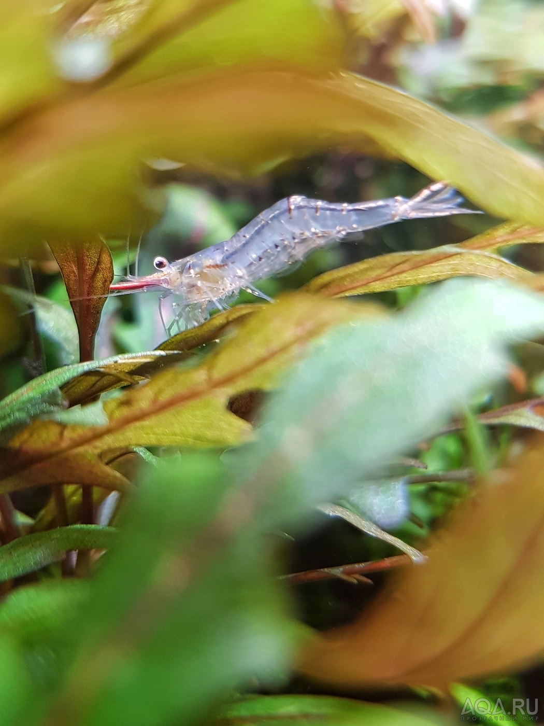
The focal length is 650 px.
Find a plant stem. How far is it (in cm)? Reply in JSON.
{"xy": [33, 321], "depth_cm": 6.2}
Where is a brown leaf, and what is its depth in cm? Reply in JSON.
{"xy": [85, 284], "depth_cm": 5.3}
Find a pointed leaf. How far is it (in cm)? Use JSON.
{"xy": [118, 374], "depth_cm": 4.6}
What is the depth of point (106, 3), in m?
0.045
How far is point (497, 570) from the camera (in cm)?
2.8
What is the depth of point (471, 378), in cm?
2.8
